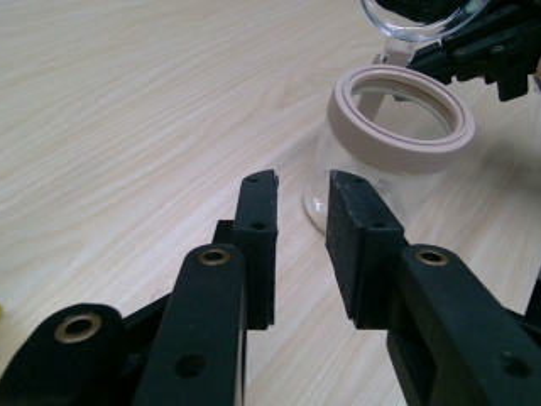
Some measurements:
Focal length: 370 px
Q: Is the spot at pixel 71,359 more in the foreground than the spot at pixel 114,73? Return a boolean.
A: true
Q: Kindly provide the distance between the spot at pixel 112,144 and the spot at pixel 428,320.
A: 27.6 cm
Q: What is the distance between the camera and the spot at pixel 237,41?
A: 40.9 cm
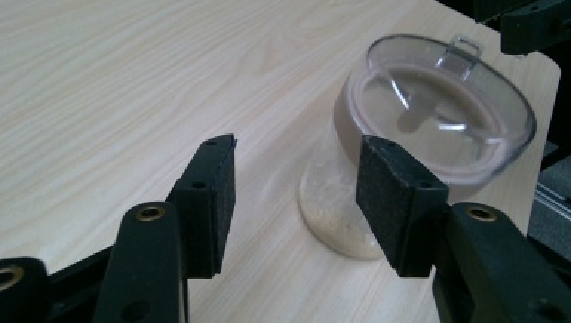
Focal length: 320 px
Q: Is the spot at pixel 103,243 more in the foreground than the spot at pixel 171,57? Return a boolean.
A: true
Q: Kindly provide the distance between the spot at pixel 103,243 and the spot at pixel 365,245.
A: 15.6 cm
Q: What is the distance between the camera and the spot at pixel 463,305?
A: 6.7 cm
